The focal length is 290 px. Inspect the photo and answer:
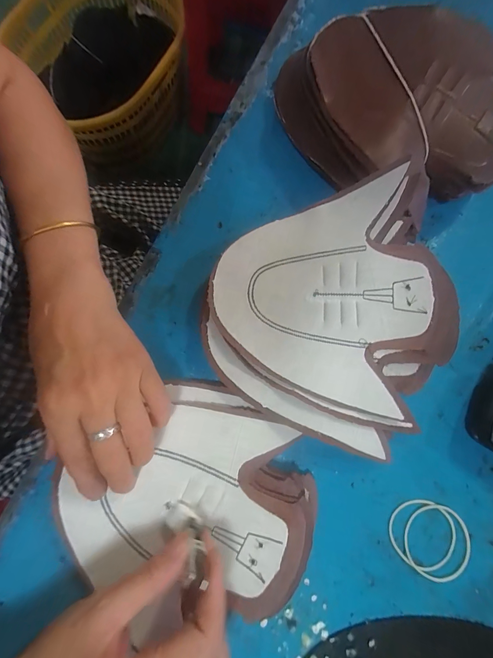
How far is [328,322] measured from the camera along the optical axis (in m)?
0.228

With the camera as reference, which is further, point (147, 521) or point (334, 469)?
point (334, 469)

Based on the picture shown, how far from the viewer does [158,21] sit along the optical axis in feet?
2.998

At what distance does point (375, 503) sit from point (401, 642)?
96 millimetres

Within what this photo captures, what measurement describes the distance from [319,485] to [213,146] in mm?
322

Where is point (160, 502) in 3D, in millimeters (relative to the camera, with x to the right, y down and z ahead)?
(-64, 128, 215)

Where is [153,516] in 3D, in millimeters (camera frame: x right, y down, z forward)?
(-68, 137, 213)

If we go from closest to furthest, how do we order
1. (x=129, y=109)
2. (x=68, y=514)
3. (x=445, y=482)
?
(x=68, y=514) → (x=445, y=482) → (x=129, y=109)

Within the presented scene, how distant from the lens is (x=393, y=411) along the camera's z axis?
221 millimetres

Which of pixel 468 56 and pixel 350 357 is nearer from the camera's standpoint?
pixel 350 357

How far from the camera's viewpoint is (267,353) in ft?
0.730

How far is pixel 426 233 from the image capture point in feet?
0.918

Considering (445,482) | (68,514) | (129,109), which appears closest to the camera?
(68,514)

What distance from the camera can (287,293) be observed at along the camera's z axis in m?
0.234

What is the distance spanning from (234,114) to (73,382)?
0.287m

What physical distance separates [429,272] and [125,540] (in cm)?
30.8

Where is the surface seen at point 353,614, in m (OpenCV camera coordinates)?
(0.081, 0.214, 0.219)

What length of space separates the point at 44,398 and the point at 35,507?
0.119 metres

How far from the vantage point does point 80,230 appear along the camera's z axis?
0.222m

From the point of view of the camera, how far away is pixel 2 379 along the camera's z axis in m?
0.244

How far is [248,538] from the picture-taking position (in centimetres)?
21.1

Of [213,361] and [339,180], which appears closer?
[213,361]

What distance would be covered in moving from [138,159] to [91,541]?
1.126m
